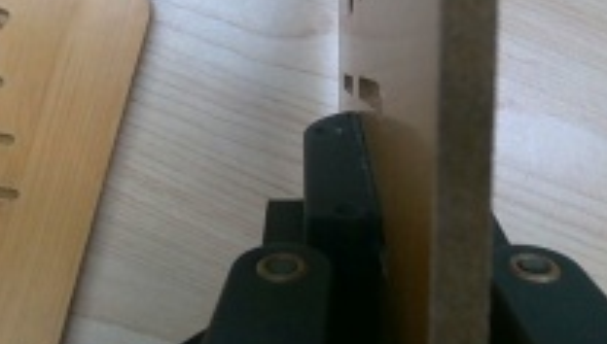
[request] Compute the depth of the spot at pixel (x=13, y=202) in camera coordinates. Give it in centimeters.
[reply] 18.5 cm
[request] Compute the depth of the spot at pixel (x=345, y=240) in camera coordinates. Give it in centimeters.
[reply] 8.3 cm
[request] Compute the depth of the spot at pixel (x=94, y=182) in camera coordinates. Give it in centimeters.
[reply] 18.7 cm
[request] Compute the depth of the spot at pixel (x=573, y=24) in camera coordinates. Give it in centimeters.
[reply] 20.8 cm
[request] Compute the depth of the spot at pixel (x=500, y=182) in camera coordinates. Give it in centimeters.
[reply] 20.6 cm
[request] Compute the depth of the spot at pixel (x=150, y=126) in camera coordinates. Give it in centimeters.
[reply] 19.6 cm
